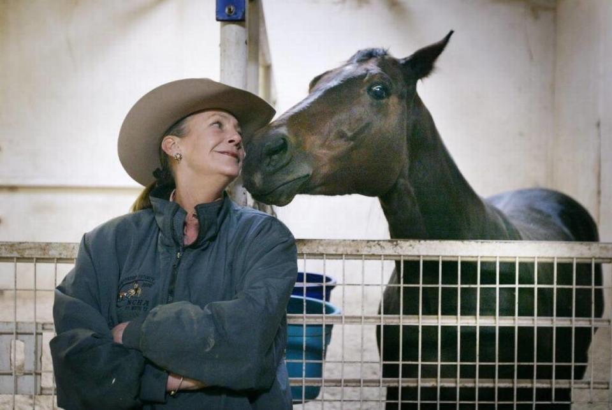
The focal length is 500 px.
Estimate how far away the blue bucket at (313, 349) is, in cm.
183.5
